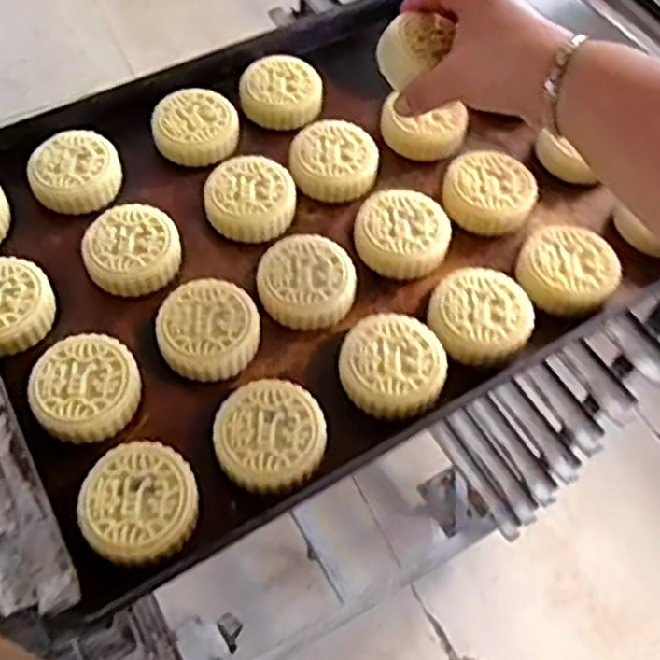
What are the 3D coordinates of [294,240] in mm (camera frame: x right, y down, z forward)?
(-27, -68, 555)

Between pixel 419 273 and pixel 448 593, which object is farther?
pixel 448 593

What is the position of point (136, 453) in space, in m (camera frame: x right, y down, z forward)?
(-0.120, 0.076, 0.457)

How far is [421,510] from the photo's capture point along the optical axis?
1.43 meters

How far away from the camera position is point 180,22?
2101 millimetres

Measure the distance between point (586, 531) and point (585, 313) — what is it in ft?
3.33

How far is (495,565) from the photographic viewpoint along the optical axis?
1.37 metres

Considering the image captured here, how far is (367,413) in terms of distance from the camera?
504 millimetres

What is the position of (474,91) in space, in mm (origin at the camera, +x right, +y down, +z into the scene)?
(89, -146, 453)

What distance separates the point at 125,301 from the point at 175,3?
1.79 meters

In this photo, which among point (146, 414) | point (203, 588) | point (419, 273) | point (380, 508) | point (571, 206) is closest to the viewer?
point (146, 414)

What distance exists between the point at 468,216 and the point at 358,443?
0.21 m

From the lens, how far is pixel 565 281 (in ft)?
1.80

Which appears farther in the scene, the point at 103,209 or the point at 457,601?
the point at 457,601

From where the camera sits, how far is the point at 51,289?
1.747ft

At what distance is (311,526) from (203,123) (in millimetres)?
835

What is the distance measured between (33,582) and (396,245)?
33.7 cm

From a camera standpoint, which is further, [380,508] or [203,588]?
[380,508]

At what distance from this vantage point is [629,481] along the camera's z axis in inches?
58.26

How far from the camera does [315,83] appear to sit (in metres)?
0.65

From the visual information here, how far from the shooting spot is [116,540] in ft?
1.41

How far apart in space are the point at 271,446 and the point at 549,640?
1.07 meters

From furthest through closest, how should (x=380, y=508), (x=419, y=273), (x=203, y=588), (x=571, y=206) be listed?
(x=380, y=508), (x=203, y=588), (x=571, y=206), (x=419, y=273)
